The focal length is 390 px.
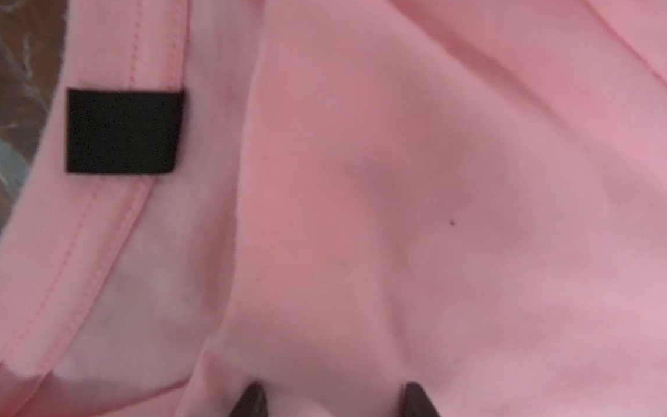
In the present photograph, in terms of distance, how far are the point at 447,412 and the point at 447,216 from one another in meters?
0.046

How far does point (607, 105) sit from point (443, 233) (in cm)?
4.4

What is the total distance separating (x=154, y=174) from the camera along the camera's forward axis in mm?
82

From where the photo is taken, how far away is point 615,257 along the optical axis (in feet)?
0.303

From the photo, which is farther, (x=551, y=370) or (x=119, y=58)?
(x=551, y=370)

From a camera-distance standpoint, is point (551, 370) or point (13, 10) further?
point (551, 370)

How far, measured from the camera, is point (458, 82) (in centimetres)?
7.9

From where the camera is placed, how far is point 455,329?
3.69 inches

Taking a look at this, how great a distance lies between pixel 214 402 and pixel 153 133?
0.189ft

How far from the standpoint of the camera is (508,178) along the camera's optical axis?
0.279 feet

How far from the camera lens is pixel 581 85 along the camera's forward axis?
0.275 feet

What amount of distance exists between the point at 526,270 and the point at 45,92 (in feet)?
0.361

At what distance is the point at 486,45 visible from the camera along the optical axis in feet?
0.267

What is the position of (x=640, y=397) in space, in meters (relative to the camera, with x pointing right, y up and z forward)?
(0.078, -0.045, 0.103)

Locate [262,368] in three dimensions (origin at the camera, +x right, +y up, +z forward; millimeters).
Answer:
(-16, -33, 90)

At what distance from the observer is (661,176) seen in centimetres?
8.9

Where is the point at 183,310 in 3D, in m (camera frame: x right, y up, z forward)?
(-0.034, -0.021, 0.089)

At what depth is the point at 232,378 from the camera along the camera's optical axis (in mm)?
91

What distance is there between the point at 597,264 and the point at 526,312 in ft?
0.064

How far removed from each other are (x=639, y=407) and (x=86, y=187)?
14.1cm
